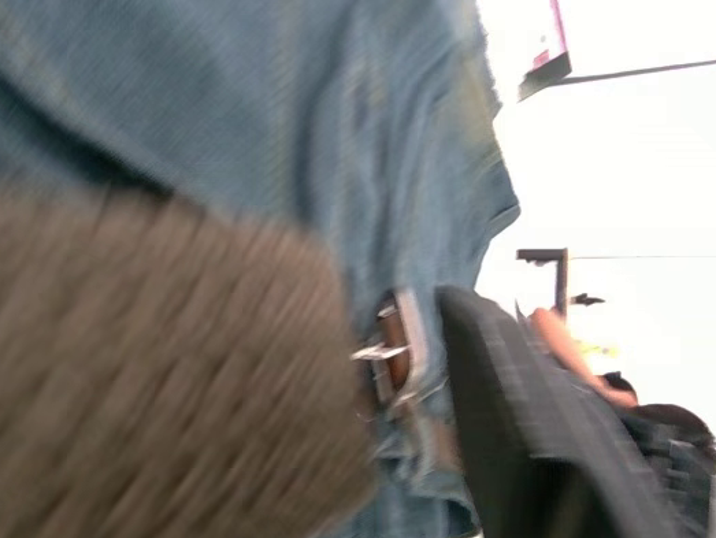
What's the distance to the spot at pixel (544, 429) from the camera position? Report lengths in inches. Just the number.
2.6
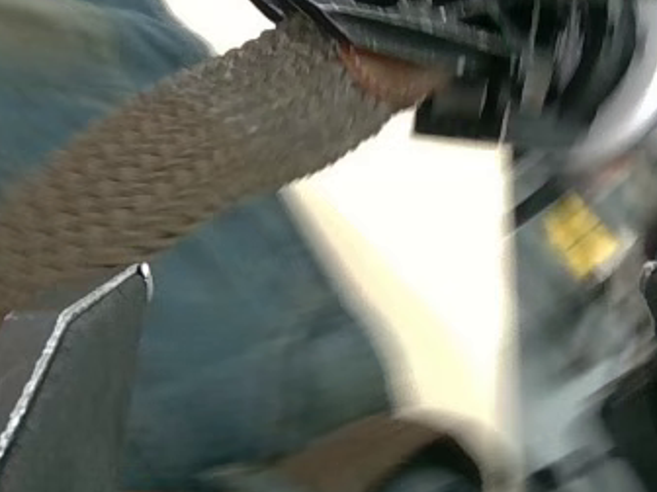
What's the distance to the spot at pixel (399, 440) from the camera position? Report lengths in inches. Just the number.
11.0
